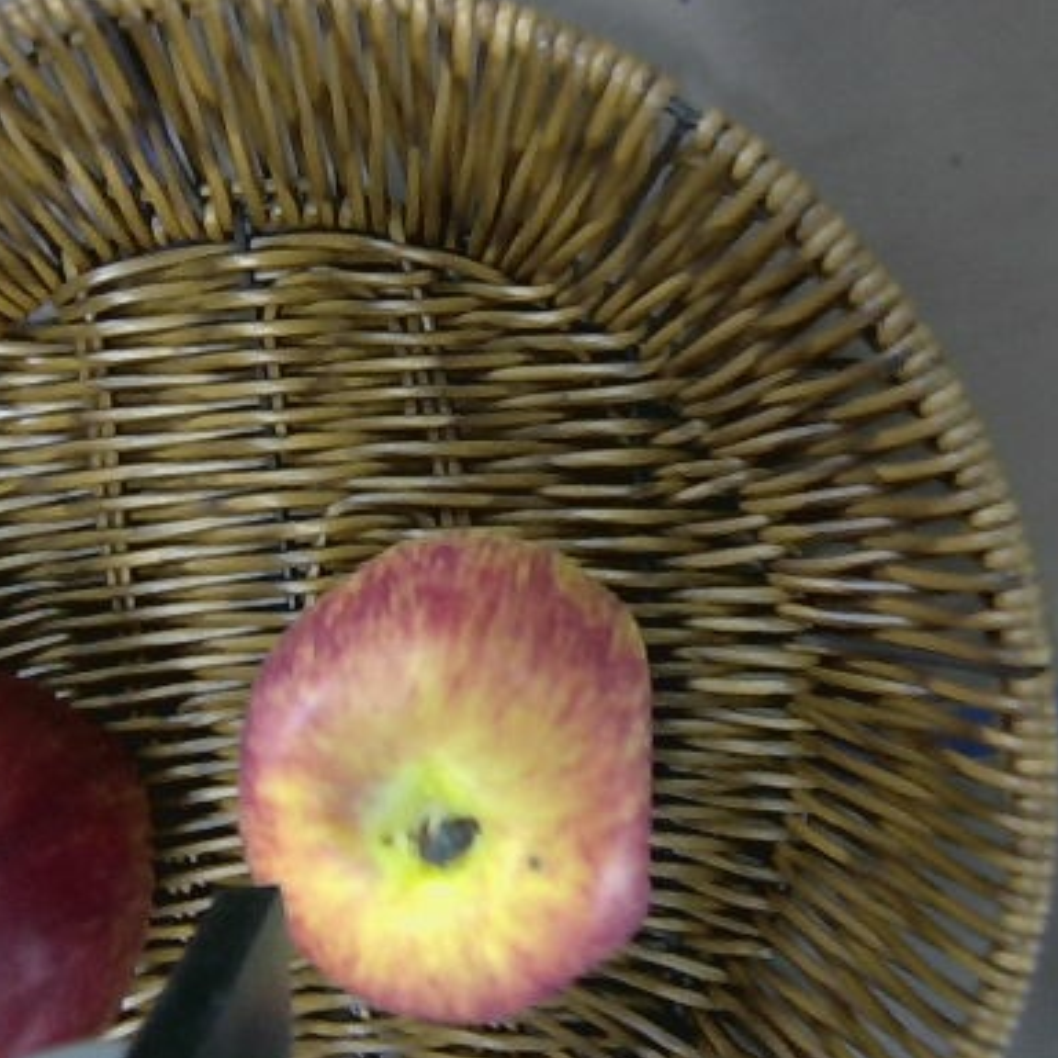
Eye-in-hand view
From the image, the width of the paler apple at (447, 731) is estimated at 6.0 cm.
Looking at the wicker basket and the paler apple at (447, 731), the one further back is the wicker basket.
